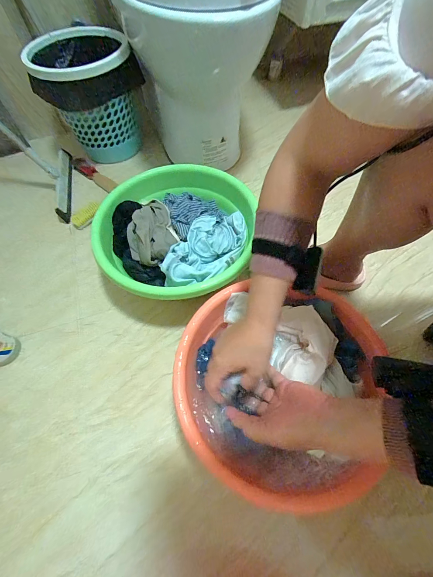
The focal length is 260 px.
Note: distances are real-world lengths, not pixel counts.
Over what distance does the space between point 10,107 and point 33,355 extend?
811 mm

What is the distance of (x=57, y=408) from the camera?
1.692ft

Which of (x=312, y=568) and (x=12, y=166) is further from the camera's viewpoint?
(x=12, y=166)

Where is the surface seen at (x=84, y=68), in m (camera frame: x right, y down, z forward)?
(-0.305, -0.510, 0.595)

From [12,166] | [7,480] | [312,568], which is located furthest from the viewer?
[12,166]

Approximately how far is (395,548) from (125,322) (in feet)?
1.998

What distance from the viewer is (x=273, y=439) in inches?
12.52

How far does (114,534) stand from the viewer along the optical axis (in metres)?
0.424

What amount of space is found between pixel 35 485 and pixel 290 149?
65.6 centimetres

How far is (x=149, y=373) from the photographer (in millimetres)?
546

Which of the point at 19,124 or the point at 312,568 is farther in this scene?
the point at 19,124

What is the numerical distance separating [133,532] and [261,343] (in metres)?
0.373

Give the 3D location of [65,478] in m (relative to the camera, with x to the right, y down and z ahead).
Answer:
(-0.260, 0.326, 0.461)

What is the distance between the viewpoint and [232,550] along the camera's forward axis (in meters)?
0.419

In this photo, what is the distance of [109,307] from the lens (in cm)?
61.0

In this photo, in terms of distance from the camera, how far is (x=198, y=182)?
2.185 ft

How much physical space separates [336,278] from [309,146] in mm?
369

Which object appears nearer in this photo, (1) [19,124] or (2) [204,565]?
(2) [204,565]

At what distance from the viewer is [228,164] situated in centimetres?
81.3

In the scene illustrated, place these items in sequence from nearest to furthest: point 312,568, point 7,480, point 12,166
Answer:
point 312,568 < point 7,480 < point 12,166

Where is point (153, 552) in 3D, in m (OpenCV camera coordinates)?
(-0.097, 0.406, 0.415)

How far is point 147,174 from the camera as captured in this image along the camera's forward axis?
24.94 inches

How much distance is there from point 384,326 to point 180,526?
546 millimetres
